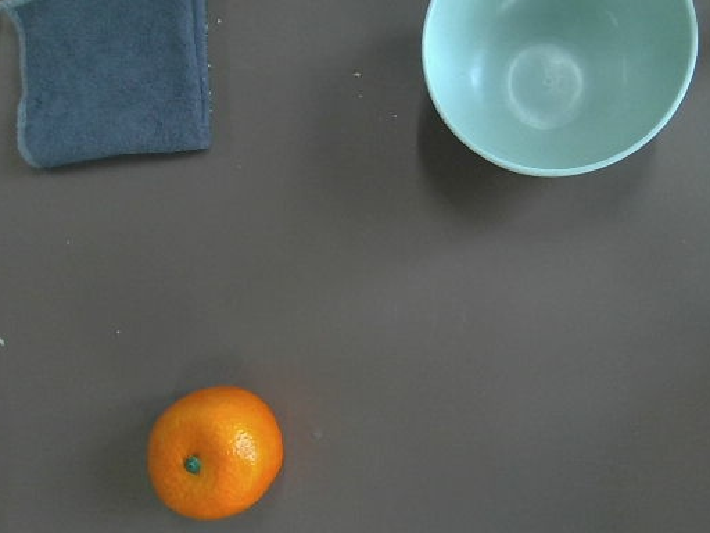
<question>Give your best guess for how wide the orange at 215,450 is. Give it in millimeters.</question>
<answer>My estimate is 72 millimeters.</answer>
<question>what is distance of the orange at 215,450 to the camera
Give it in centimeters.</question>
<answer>That's 33.6 centimeters.</answer>
